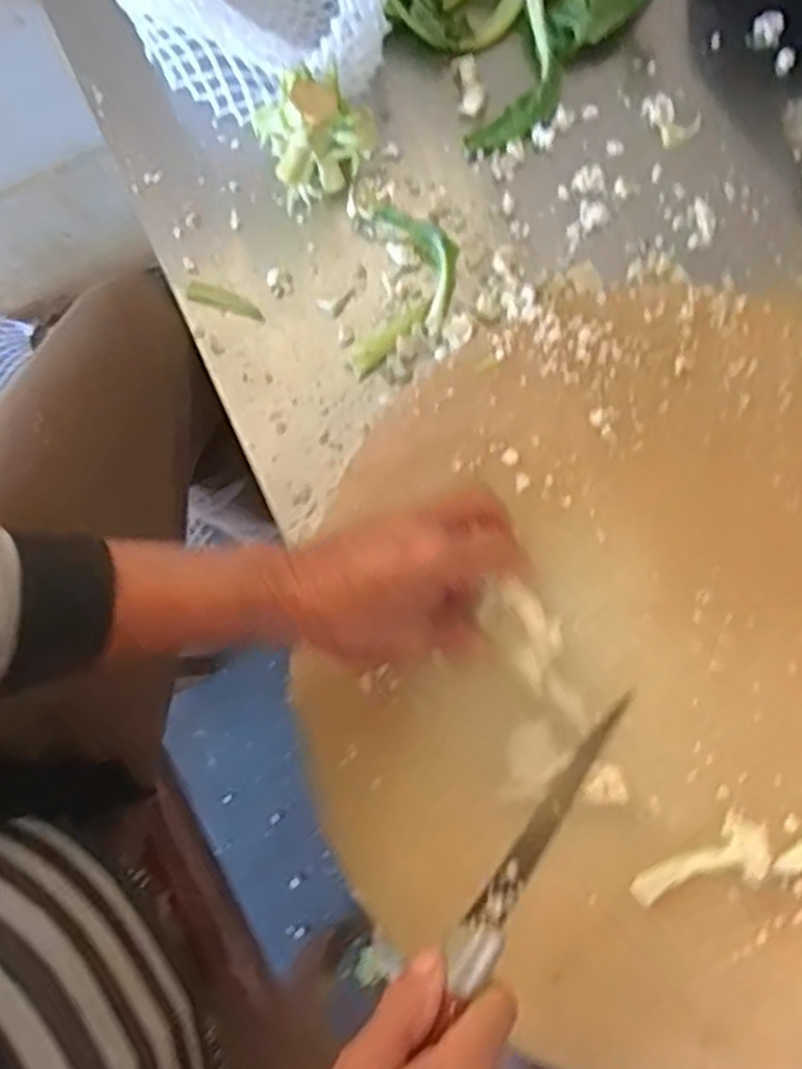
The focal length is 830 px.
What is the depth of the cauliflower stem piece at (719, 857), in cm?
42.4
